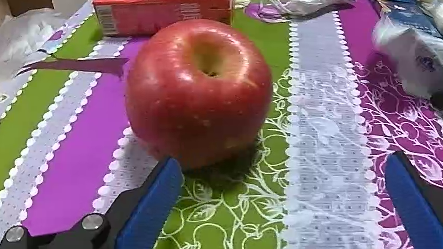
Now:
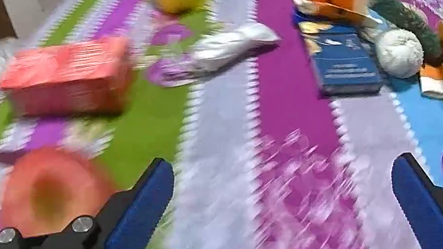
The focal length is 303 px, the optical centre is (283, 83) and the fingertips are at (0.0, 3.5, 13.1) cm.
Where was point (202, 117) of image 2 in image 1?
[301, 45]
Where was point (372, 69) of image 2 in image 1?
[432, 29]
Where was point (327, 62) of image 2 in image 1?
[397, 19]
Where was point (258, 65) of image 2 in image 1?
[340, 17]
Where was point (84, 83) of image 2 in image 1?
[198, 2]
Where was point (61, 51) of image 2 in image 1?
out of view
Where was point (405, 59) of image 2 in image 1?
out of view
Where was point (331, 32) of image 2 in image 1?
[396, 0]
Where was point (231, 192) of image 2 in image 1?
[337, 95]
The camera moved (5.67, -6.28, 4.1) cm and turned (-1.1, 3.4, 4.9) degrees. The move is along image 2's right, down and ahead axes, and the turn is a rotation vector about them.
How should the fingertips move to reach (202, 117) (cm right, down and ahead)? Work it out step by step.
Match in image 1: (301, 45)
Lens distortion: small
Corrected for the turn = (301, 45) rotated by (1.1, -3.4, -4.9) degrees = (279, 39)
Disparity in y = 39 - 117 = -78 px
Pixels from centre = 39 - 83 = -44 px
Depth = (focal length * move down - pixels from centre * move ahead) / disparity = (303 * (-6.28) - (-44) * 4.1) / (-78) = (-1902.84 - (-180.4)) / (-78) = -1722.44 / (-78) = 22.1 cm
Right of the camera: about -6.1 cm
Down from the camera: about 2.6 cm
Offset = (right, down, depth) - fingertips = (-6.1, 2.6, 22.1) - (0.0, 3.5, 13.1) = (-6.1, -0.9, 9.0) cm
Between the fingers? no
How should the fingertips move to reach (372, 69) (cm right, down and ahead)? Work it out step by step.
Match in image 1: (432, 29)
Lens distortion: too large to triangulate
Depth: about 25.0 cm
Right of the camera: about 7.6 cm
Down from the camera: about -1.2 cm
Offset = (right, down, depth) - fingertips = (7.6, -1.2, 25.0) - (0.0, 3.5, 13.1) = (7.6, -4.7, 11.9) cm
Between the fingers? no
